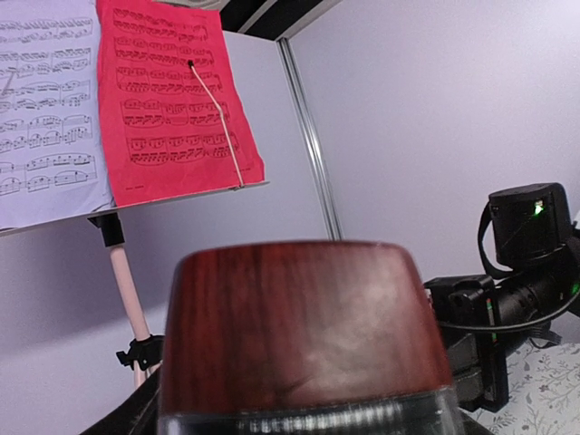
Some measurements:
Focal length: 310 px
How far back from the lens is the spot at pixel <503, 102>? Around 0.50 m.
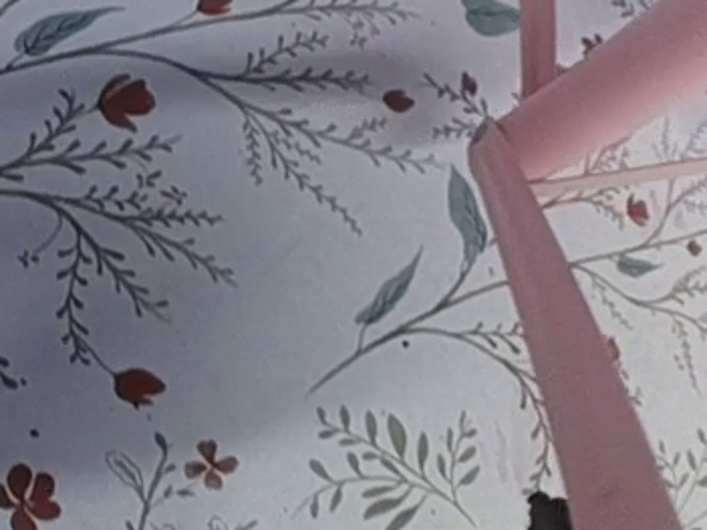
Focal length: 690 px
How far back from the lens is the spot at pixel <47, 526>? Around 0.14 m.
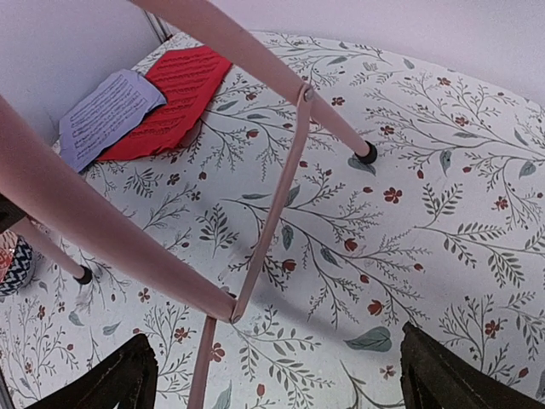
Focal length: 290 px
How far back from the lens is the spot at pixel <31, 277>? Around 0.30 m.
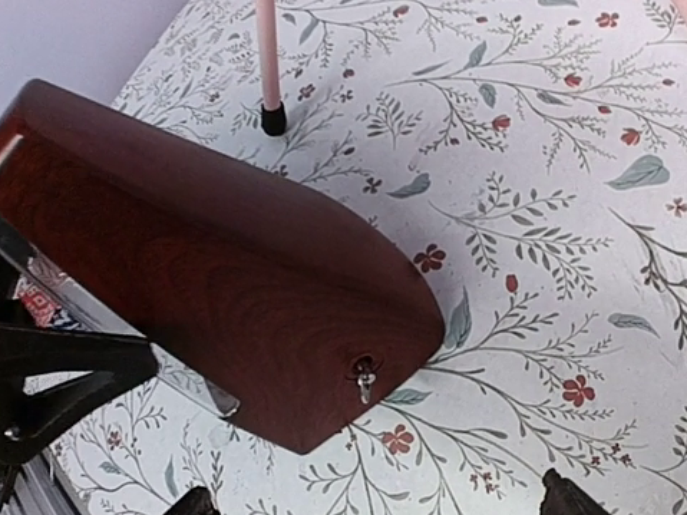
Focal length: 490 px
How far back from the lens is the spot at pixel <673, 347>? Around 0.17 m.
